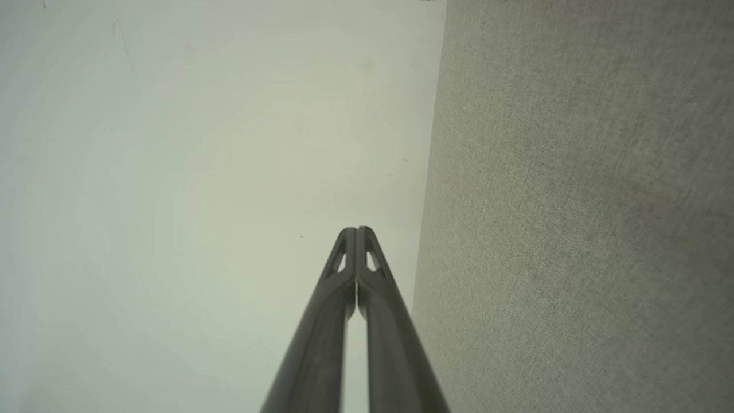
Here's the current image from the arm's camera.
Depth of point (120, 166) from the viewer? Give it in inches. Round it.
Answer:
The scene depth at point (120, 166) is 17 inches.
